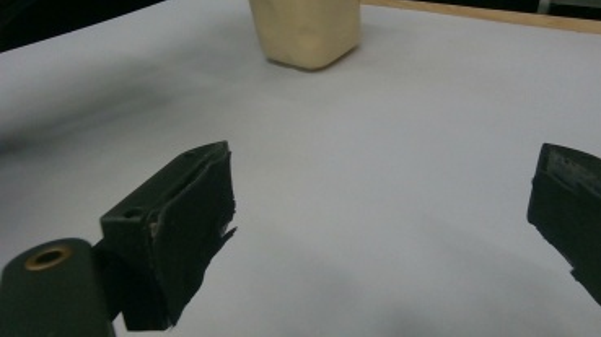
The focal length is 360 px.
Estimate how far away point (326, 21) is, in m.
0.304
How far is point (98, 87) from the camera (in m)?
0.352
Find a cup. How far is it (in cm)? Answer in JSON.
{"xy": [305, 2], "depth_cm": 28.7}
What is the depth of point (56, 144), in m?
0.274
